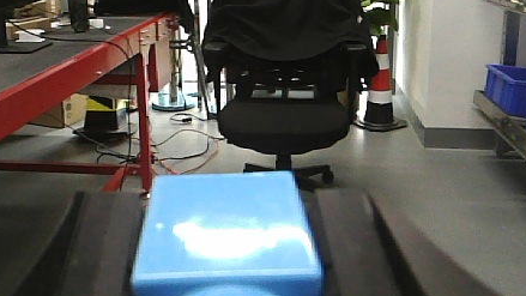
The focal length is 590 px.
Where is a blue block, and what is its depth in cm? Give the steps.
Position in the image: (228, 275)
Edges: (132, 275), (321, 275)
Size in pixels = 321 - 132 = 189 px
Physical size: about 2.6 cm
Depth = focal length * physical size / size in pixels = 590 * 2.6 / 189 = 8.1 cm
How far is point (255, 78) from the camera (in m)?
2.384
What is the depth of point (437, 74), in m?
2.802
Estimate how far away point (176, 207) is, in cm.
9.7
